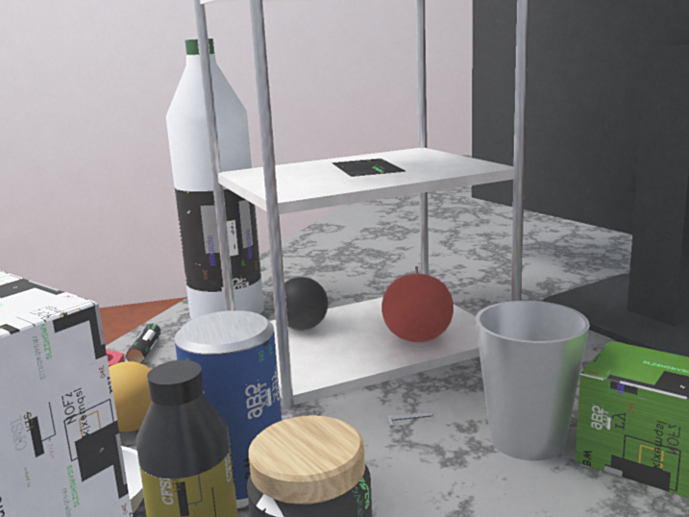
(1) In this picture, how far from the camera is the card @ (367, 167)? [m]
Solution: 0.68 metres
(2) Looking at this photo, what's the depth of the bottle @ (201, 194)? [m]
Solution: 0.74 metres
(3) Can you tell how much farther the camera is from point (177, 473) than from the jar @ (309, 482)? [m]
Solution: 0.07 metres
